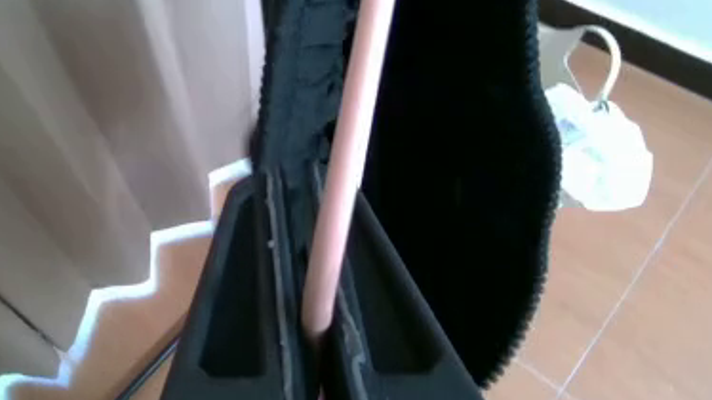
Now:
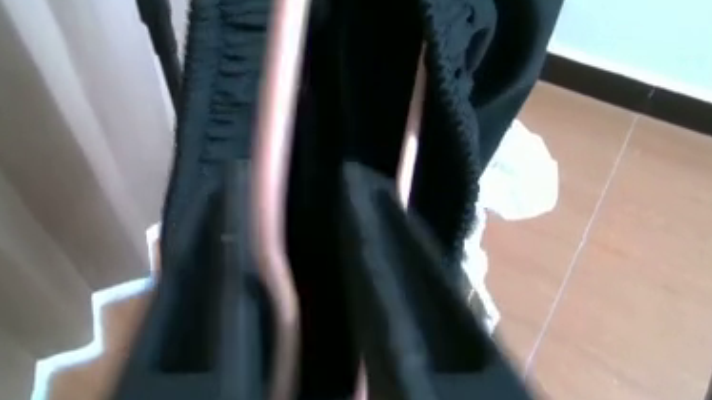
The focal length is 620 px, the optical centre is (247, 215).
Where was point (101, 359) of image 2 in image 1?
[153, 296]
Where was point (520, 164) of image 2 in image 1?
[611, 152]
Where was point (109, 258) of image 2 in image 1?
[173, 199]
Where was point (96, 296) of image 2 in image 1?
[155, 235]
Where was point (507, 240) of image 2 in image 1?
[580, 233]
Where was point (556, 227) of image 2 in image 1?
[635, 225]
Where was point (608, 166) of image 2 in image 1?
[699, 168]
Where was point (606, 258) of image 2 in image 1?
[682, 263]
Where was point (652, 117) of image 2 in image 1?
out of view
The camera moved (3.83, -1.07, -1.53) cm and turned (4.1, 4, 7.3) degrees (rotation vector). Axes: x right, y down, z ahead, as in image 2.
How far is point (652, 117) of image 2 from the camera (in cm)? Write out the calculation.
Same point in image 1: out of view, so can't triangulate
Depth: about 147.9 cm
